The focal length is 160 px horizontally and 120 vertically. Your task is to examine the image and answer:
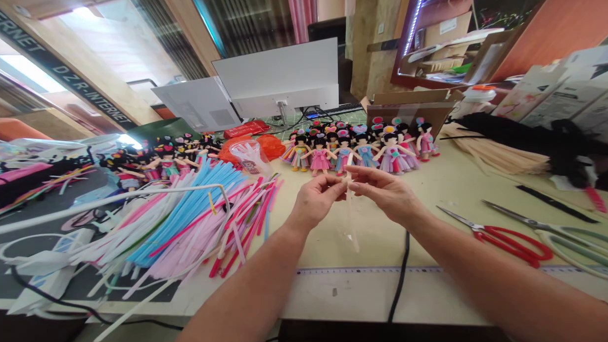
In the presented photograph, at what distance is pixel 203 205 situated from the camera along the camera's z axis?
34.8 cm

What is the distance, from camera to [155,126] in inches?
29.53

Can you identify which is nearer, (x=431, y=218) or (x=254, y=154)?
(x=431, y=218)

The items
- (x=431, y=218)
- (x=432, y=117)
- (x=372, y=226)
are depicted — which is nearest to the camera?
(x=431, y=218)

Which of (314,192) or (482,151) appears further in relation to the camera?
(482,151)

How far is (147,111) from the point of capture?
3086mm

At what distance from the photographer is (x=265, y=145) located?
568 millimetres

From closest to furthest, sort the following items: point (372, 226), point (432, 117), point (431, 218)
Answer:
point (431, 218) → point (372, 226) → point (432, 117)

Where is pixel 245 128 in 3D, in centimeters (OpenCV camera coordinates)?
(-30.7, -29.5, 81.8)

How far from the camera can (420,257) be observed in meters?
0.268

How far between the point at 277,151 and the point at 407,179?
43.5cm

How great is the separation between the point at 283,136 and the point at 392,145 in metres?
0.489

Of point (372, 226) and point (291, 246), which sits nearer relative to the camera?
point (291, 246)

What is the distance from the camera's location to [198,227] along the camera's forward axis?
0.323 meters

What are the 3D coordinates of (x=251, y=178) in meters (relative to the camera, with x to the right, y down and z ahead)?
(-0.167, 0.032, 0.494)

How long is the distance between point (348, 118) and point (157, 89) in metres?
0.968

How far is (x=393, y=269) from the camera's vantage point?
10.06 inches

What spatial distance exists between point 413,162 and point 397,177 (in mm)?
248

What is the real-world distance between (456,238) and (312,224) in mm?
178

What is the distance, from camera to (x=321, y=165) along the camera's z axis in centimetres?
45.1

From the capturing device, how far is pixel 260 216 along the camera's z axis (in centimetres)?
37.8

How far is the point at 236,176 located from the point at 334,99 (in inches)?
26.53

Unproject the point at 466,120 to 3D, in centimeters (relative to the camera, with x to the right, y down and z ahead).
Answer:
(197.1, -81.7, 190.4)
